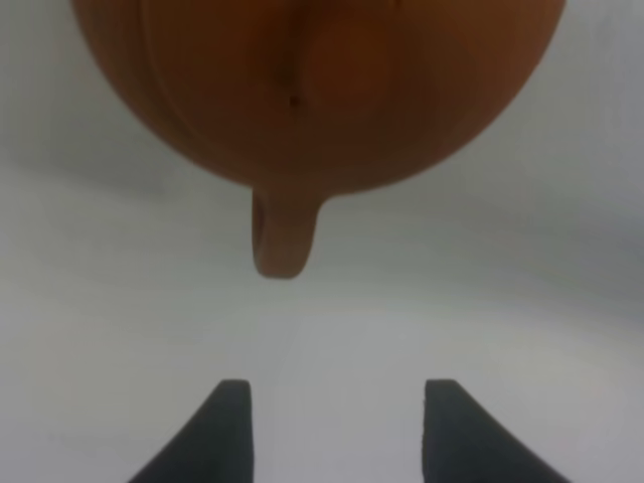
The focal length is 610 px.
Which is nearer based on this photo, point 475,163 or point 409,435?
point 475,163

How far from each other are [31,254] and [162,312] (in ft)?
0.169

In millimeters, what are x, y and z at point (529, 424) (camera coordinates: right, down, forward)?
(108, 96, 320)

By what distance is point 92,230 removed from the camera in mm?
207

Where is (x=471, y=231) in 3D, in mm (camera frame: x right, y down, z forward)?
(54, -2, 221)

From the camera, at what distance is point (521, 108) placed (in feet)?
0.608

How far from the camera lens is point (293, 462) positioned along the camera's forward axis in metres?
0.333

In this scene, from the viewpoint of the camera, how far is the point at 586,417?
1.043 feet

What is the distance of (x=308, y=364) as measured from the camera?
0.888 feet

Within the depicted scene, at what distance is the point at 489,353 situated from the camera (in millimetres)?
275

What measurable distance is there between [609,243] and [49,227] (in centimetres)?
19.8

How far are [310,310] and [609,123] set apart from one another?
0.125 meters

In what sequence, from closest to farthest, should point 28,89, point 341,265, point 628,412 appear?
1. point 28,89
2. point 341,265
3. point 628,412

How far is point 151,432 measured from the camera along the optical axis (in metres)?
0.301

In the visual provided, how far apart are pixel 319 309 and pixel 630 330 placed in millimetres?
137

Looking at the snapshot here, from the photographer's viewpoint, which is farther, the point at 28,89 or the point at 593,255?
the point at 593,255

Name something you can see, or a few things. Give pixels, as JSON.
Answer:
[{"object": "teapot", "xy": [333, 91]}]

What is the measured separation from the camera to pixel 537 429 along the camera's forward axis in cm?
32.4
